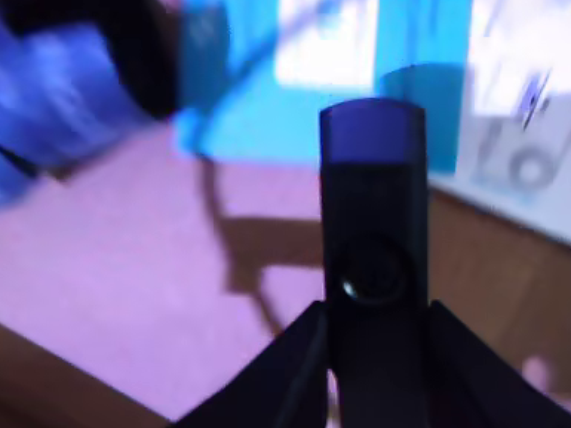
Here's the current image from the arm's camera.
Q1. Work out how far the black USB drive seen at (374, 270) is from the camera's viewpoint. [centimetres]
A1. Around 11.7 centimetres.

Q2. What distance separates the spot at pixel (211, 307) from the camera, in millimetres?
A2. The camera is 166 millimetres from the spot at pixel (211, 307).

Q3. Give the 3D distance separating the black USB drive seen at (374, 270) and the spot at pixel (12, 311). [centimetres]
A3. roughly 10.4 centimetres

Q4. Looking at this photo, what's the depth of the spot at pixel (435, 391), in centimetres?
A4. Approximately 11.1 centimetres.

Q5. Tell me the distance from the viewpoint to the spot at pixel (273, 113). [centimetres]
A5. About 14.8 centimetres from the camera.

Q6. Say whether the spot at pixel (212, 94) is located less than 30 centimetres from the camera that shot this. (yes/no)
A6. yes

